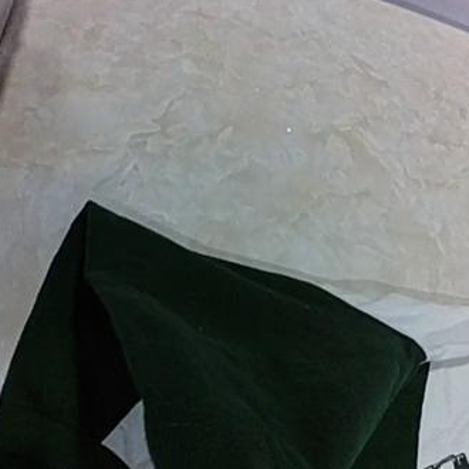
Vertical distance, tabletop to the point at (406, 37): 0.0cm
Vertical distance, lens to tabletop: 29.3cm
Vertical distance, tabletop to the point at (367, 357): 2.2cm
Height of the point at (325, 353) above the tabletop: 2.4cm
